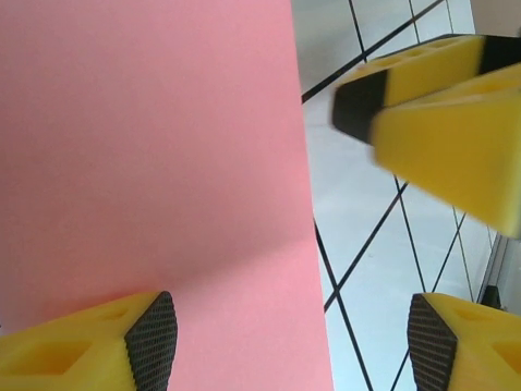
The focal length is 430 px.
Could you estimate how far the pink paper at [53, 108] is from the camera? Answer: 8.8 cm
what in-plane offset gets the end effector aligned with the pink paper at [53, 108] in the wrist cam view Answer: 4.9 cm left, 4.2 cm up
